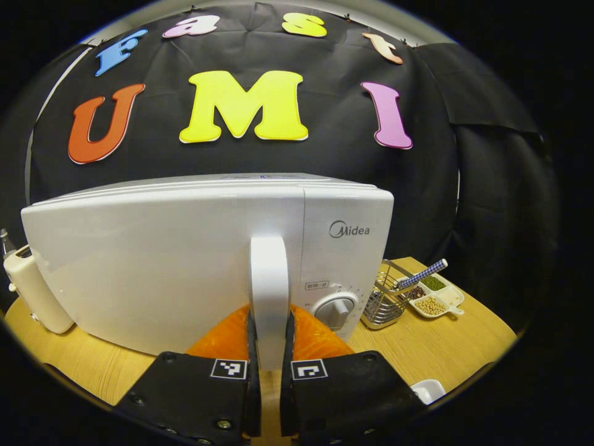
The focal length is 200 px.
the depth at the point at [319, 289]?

13.6 cm

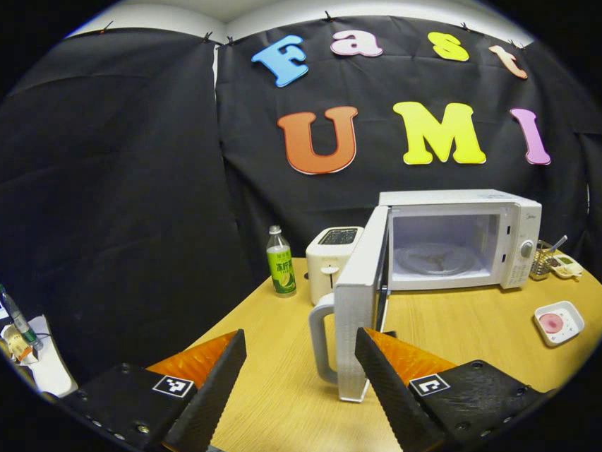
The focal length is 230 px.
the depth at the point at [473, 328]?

29.5 cm

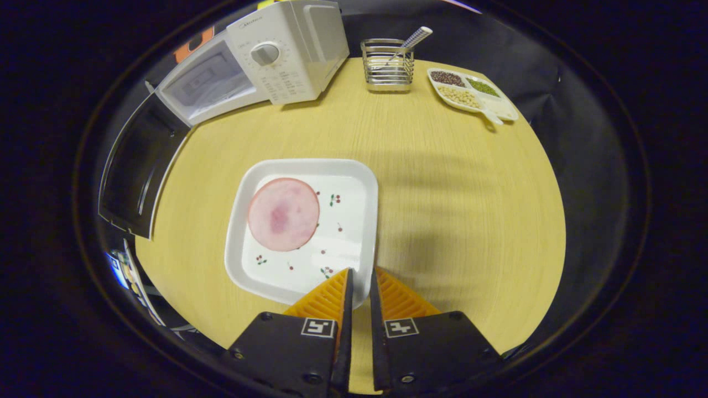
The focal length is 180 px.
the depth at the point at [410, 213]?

16.2 cm

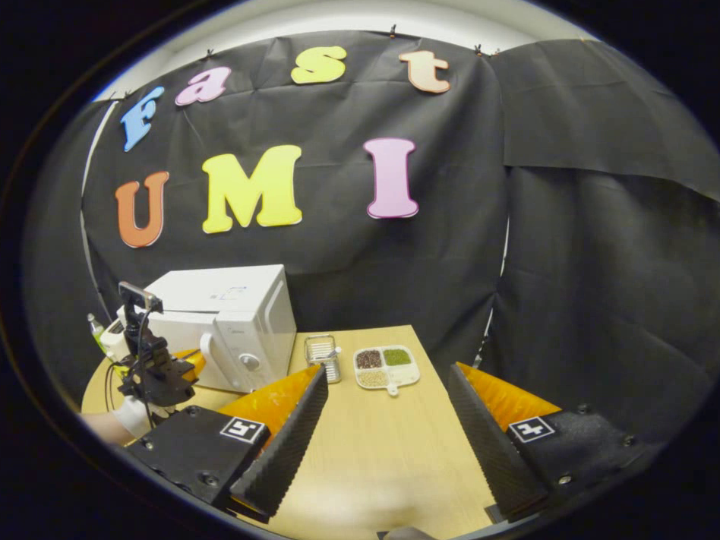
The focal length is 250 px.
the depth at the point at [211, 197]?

69.2 cm

